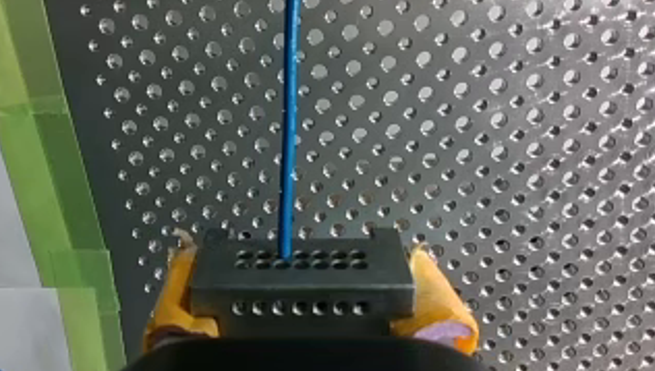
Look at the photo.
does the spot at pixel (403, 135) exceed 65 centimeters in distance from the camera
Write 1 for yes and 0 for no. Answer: 0
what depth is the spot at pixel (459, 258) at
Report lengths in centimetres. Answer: Roughly 40 centimeters from the viewpoint.
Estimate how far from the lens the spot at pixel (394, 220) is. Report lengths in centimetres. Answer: 39 centimeters.
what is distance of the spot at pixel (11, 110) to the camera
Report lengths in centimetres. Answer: 38 centimeters.
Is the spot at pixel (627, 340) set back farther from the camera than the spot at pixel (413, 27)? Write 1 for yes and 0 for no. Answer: 1
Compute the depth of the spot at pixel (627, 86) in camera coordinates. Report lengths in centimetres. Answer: Its depth is about 37 centimeters.
